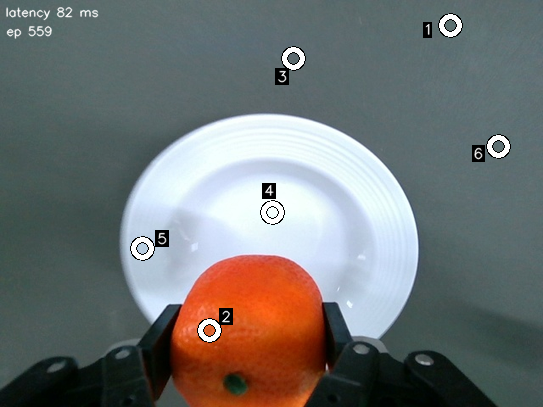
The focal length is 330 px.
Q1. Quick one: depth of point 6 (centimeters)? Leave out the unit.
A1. 24.1

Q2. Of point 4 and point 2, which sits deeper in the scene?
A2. point 4

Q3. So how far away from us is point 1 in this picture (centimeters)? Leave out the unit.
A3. 21.6

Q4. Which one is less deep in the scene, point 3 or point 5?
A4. point 3

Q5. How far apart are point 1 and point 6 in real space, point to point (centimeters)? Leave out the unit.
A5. 9.4

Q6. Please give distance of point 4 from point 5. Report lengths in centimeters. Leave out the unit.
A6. 10.8

